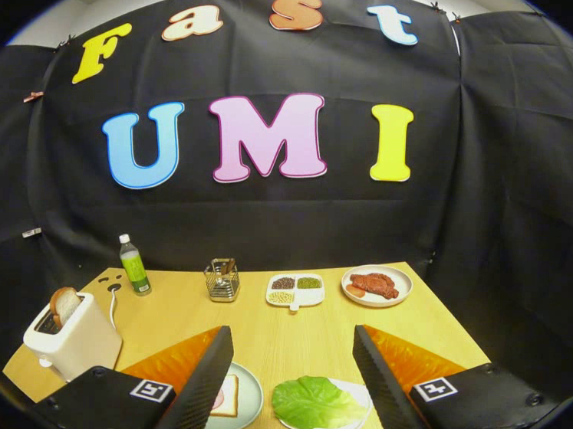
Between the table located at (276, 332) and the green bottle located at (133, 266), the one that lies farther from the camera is the green bottle.
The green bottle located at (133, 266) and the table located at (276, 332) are 47.5 centimeters apart.
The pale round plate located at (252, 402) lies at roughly 29.6 centimeters from the camera.
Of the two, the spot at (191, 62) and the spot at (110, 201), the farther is the spot at (110, 201).
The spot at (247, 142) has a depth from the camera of 75.0 centimeters.
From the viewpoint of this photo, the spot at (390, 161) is 77.8 centimeters away.
